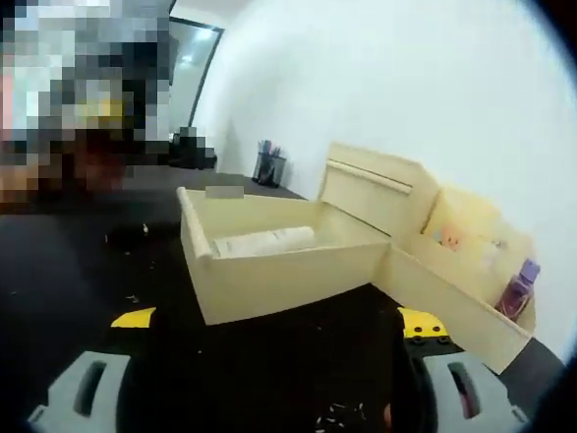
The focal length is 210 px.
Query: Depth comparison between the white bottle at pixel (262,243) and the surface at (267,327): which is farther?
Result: the white bottle at pixel (262,243)
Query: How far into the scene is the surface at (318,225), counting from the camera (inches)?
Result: approx. 12 inches
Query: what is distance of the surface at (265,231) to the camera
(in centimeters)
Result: approx. 25 centimeters
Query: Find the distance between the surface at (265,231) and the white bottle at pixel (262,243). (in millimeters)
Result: approx. 38 millimeters
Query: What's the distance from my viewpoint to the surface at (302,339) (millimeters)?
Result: approx. 126 millimeters
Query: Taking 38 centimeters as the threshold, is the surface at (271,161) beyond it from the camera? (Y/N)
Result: Y
